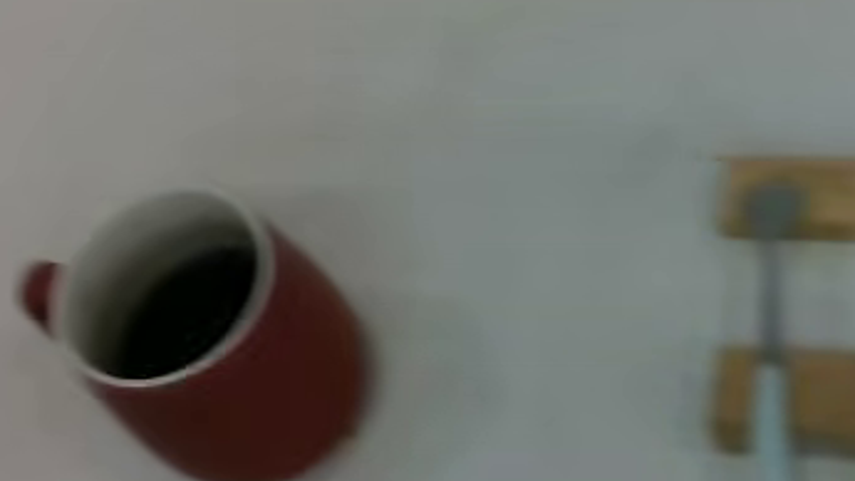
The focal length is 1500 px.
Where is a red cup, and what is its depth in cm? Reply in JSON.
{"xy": [226, 350], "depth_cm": 49.5}
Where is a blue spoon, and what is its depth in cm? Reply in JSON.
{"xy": [771, 378], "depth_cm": 51.9}
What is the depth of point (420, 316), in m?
0.593
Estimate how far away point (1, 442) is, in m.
0.604
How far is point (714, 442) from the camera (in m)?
0.539
